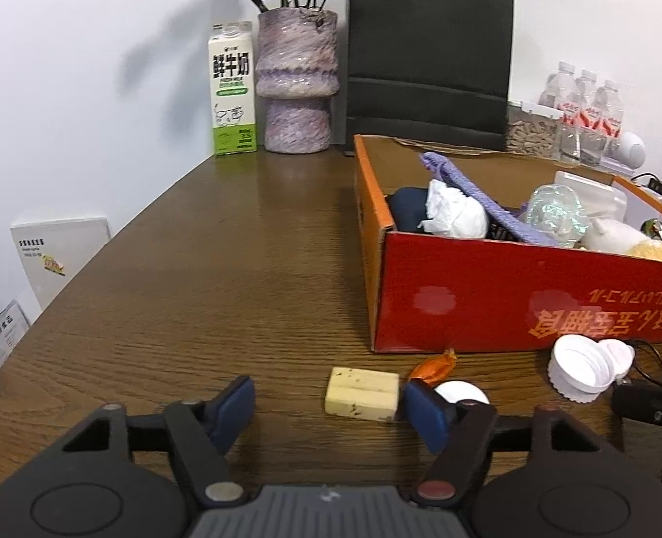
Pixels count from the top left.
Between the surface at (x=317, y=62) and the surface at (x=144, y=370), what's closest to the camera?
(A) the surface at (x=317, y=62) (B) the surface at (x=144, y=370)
B
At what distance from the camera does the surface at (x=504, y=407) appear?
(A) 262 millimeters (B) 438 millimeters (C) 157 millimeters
C
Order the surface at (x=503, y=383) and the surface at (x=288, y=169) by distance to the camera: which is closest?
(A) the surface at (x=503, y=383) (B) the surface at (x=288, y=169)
A
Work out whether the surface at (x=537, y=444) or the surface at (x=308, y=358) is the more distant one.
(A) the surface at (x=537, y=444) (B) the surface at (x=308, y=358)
B
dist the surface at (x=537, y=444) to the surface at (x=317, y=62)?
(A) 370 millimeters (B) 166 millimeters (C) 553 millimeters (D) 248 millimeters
C
